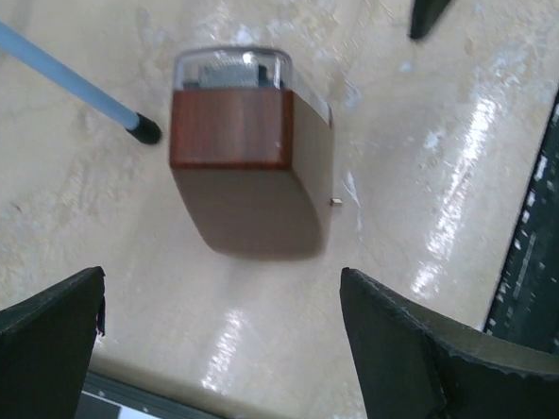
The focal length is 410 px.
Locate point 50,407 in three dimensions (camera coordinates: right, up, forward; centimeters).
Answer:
(-6.0, -5.2, 10.0)

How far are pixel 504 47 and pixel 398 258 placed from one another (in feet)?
0.587

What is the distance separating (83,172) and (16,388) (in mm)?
275

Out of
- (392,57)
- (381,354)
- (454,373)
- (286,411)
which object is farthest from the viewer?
(392,57)

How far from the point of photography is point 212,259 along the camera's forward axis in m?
0.315

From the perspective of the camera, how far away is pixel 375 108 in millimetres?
321

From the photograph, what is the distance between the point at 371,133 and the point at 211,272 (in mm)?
164

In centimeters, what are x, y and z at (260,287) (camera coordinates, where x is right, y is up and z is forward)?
(-1.6, -6.0, 31.2)

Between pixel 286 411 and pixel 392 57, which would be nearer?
pixel 286 411

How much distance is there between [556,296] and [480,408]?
0.282 meters

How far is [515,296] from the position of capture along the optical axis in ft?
0.984

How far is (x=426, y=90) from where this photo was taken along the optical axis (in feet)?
1.053

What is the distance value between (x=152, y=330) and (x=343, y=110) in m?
0.229

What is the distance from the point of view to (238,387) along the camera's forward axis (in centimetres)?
30.5

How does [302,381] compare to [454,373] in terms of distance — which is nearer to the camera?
[454,373]

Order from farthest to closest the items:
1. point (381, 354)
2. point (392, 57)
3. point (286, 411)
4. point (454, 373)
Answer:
point (392, 57), point (286, 411), point (381, 354), point (454, 373)

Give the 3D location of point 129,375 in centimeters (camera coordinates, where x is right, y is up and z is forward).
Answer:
(-11.8, -13.1, 30.9)

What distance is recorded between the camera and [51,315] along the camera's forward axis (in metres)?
0.100

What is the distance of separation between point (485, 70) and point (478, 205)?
0.103 m

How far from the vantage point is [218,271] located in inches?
12.38

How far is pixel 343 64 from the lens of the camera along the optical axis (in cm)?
32.6

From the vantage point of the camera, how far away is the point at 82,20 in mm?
342

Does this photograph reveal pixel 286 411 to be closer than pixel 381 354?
No
